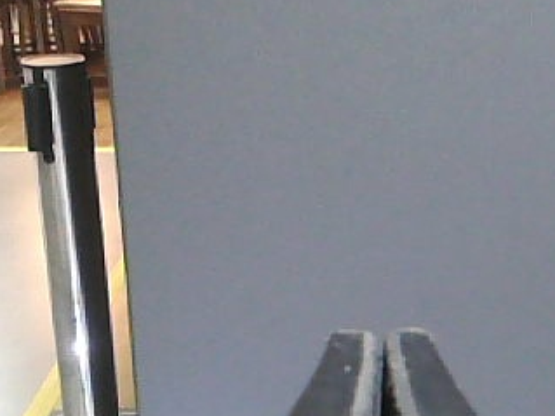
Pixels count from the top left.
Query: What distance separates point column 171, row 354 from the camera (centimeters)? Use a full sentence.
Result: From the look of it, point column 171, row 354 is 59.5 centimeters from the camera.
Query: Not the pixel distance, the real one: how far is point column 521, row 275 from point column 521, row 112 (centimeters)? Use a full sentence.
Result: In the real scene, point column 521, row 275 and point column 521, row 112 are separated by 11.1 centimeters, point to point.
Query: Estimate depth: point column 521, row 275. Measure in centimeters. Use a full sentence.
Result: The estimated depth of point column 521, row 275 from the camera is 55.7 centimeters.
